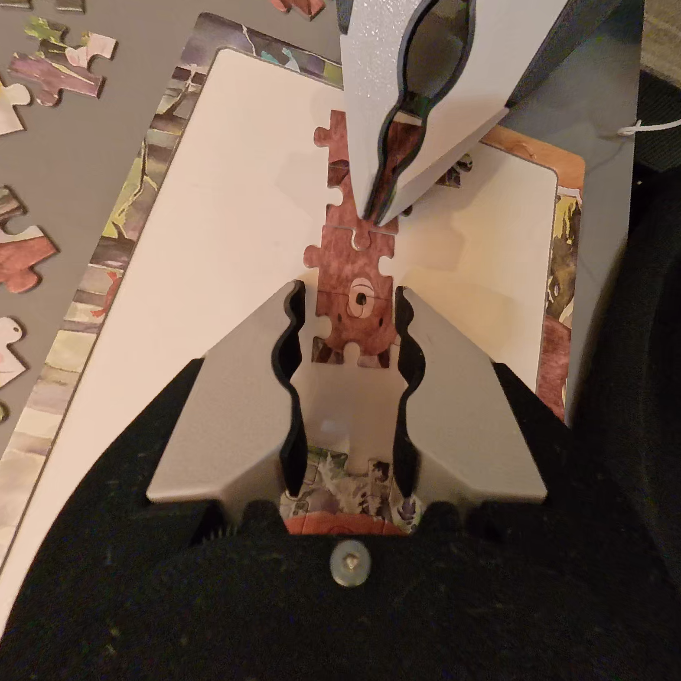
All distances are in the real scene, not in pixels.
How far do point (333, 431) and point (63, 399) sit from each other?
10.0 cm

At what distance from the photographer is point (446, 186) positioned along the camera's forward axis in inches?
6.80

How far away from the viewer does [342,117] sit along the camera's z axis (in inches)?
6.64

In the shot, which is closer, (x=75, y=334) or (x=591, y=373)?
(x=75, y=334)

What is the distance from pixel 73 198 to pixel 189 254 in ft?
0.162

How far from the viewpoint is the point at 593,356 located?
17.2 centimetres

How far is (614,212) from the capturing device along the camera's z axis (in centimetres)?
18.8

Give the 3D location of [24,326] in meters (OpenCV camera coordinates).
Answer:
(-0.116, -0.006, 0.135)

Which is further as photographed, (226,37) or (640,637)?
(226,37)

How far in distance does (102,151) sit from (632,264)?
26.0cm

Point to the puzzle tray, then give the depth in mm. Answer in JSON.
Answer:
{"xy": [233, 224], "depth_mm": 153}

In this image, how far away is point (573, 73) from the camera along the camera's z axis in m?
0.198

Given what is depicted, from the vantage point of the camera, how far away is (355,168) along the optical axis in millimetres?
137

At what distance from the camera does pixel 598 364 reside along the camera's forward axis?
0.167m

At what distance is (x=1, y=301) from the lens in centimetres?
13.4

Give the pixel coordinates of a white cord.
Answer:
(679, 122)

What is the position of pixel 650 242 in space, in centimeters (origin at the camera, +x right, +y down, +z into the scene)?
(16.7, -5.3, 17.7)

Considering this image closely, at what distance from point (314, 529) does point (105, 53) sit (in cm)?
22.1

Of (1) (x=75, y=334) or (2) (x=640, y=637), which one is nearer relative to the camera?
(2) (x=640, y=637)
